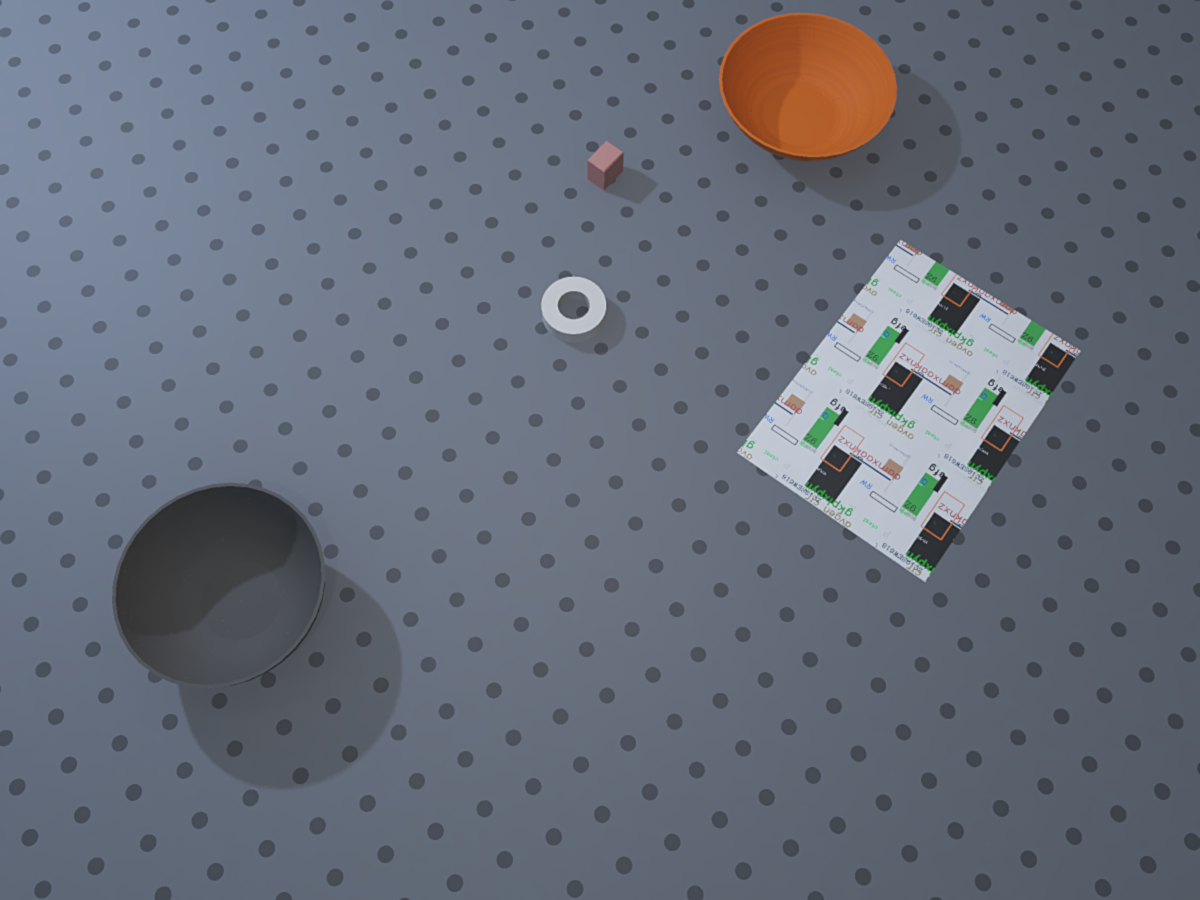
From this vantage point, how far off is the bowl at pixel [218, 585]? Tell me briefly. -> I'd say 1.03m.
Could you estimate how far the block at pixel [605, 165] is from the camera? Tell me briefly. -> Around 1.16m.
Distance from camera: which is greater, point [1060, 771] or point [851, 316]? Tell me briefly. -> Point [851, 316] is further.
